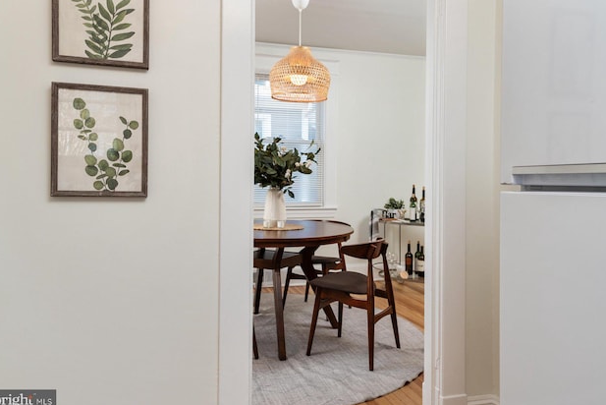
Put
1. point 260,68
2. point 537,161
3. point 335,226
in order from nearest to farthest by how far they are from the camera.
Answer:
point 537,161
point 335,226
point 260,68

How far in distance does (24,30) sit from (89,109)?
0.32 metres

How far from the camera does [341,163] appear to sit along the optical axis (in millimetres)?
5242

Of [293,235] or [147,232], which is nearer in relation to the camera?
[147,232]

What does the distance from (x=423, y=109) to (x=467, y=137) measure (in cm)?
369

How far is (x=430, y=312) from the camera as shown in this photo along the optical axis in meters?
2.04

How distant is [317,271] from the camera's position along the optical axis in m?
3.87

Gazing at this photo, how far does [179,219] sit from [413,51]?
14.8ft

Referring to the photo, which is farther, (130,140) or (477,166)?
(477,166)

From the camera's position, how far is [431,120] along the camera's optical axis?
80.3 inches

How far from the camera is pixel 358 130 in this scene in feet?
17.4

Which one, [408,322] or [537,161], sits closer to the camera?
[537,161]

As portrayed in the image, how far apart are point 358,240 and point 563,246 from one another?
15.2 feet

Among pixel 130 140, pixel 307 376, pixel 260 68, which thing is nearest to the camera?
pixel 130 140

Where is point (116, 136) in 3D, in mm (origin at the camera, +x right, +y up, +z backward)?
(-639, 227, -1485)

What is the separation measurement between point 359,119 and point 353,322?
259 centimetres

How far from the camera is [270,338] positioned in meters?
3.34

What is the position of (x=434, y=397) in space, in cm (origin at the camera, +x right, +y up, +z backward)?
(61, -91, -203)

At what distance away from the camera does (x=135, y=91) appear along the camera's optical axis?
4.92 feet

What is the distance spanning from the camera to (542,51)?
2.56ft

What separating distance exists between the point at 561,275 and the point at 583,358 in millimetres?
130

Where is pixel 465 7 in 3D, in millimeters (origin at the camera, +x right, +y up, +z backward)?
(749, 901, -2006)

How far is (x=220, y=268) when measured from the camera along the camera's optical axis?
5.21ft
